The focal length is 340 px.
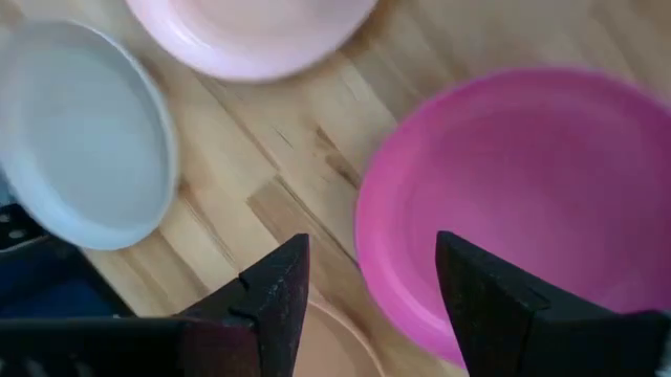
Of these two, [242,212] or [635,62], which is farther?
[242,212]

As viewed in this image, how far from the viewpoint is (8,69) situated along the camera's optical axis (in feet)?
0.952

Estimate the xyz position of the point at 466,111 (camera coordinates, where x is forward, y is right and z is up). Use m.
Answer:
(0.204, 0.075, 0.047)

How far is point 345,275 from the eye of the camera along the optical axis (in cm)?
26.7

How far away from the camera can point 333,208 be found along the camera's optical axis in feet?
0.836

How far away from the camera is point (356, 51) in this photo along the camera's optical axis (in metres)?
0.222

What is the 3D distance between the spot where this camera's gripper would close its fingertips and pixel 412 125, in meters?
0.119

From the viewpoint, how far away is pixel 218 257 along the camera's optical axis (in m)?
0.293

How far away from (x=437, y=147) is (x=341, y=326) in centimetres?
15.5

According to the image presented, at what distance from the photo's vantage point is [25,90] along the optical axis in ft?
0.977

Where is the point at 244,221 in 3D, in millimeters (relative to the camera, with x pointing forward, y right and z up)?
(277, -78, -26)

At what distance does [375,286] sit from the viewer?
237 mm

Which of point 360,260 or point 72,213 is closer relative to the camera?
point 360,260

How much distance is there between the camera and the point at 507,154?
215 millimetres

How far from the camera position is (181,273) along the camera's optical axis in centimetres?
30.8

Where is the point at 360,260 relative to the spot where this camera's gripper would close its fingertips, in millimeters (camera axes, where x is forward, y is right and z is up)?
(125, 2, -30)

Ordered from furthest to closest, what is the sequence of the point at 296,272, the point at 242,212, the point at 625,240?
the point at 242,212
the point at 625,240
the point at 296,272

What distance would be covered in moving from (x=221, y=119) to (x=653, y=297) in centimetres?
30.9

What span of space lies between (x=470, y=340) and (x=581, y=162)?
0.177 m

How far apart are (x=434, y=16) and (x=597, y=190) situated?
0.478ft

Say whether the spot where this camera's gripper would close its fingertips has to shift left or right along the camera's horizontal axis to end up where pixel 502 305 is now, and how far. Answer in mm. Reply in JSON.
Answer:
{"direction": "right", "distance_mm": 22}

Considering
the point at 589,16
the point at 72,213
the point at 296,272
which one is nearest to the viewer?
the point at 296,272

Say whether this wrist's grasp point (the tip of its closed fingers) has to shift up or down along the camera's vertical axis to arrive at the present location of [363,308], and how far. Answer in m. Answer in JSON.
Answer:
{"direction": "down", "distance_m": 0.076}

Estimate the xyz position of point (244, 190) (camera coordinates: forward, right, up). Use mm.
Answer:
(269, -76, -1)

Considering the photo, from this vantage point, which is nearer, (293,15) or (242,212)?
(293,15)

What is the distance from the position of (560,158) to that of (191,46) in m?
0.252

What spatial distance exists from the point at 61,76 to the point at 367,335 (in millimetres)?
335
